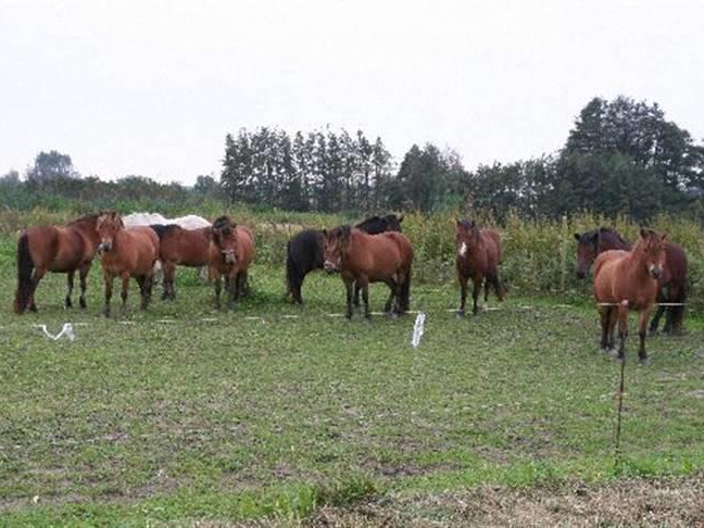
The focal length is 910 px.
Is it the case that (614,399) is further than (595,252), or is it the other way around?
(595,252)

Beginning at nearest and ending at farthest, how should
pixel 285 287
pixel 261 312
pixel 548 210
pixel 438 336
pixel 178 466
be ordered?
pixel 178 466
pixel 438 336
pixel 261 312
pixel 285 287
pixel 548 210

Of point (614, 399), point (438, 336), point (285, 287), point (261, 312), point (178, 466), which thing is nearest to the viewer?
point (178, 466)

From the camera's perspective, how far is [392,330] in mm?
13198

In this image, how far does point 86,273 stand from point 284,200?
100ft

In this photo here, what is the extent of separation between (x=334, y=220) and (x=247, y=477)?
25.7 meters

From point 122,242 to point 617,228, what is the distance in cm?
1115

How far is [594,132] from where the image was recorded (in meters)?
45.7

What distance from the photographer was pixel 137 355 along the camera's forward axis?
10501 millimetres

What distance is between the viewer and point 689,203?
41085 millimetres

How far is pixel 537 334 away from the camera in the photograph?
1328cm

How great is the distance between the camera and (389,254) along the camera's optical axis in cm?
1486

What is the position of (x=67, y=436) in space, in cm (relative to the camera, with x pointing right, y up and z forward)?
(-215, -130, 682)

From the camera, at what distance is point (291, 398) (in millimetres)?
8406

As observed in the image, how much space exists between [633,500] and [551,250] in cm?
1462

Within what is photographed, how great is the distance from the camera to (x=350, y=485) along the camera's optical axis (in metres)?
4.79

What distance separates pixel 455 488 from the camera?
17.6 ft

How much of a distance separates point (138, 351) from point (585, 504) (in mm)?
7087

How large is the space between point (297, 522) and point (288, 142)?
42.1 m

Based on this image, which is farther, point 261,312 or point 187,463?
point 261,312

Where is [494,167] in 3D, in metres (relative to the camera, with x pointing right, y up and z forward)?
(5.94, 4.00, 37.82)

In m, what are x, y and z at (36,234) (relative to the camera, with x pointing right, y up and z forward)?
(-5.03, 0.48, 14.39)

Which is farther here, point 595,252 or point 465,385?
point 595,252
